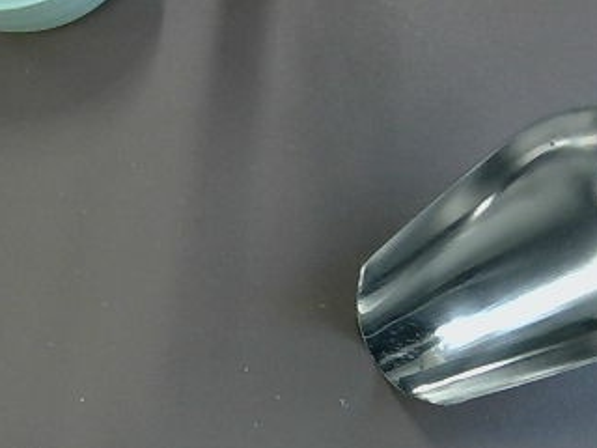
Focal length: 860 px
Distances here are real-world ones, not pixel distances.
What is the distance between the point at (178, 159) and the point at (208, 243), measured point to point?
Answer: approximately 2 inches
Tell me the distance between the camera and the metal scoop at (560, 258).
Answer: approximately 14 inches
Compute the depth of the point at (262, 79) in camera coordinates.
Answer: approximately 17 inches
